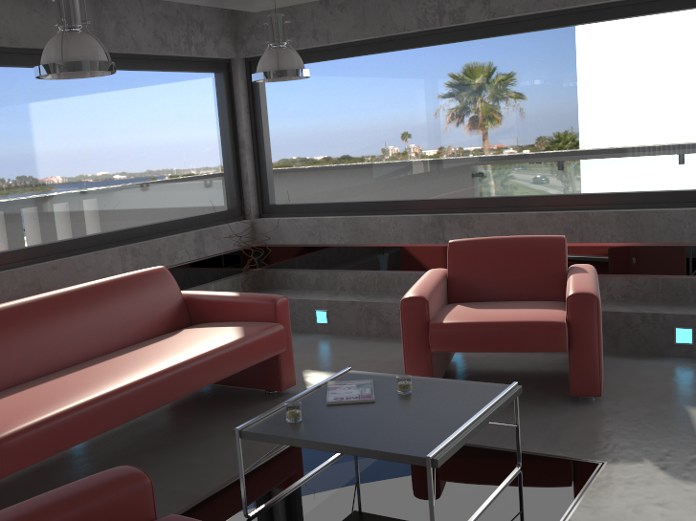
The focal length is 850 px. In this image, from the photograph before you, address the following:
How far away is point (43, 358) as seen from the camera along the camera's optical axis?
4.76 meters

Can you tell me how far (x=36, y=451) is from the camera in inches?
147

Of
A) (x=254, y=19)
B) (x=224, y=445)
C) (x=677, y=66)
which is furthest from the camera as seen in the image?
(x=254, y=19)

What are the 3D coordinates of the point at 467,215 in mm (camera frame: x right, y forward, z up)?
(960, 6901, 362)

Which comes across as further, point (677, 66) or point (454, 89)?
point (454, 89)

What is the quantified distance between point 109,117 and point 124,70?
432 mm

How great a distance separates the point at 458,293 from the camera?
19.4 feet

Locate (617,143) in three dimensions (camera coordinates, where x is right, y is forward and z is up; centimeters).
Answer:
(199, 643, 87)

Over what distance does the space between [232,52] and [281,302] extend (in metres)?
3.11

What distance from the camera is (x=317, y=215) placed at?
7746 mm

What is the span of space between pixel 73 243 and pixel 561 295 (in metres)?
3.51

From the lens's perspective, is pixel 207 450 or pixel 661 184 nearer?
pixel 207 450

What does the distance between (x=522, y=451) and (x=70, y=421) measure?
2261mm

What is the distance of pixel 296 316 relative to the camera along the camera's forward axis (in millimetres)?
7435

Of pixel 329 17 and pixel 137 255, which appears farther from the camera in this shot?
pixel 329 17

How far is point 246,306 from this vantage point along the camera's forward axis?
561 cm

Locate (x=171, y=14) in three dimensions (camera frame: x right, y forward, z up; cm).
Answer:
(-146, 698, 204)

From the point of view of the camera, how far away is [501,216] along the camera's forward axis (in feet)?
22.2

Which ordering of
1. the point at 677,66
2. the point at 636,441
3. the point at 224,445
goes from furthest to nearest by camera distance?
the point at 677,66 → the point at 224,445 → the point at 636,441

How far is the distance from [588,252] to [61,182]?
3.96 meters

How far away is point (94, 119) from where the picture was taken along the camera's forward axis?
6.45 metres

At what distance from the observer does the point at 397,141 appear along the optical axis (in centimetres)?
731

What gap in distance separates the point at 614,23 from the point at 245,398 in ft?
12.4
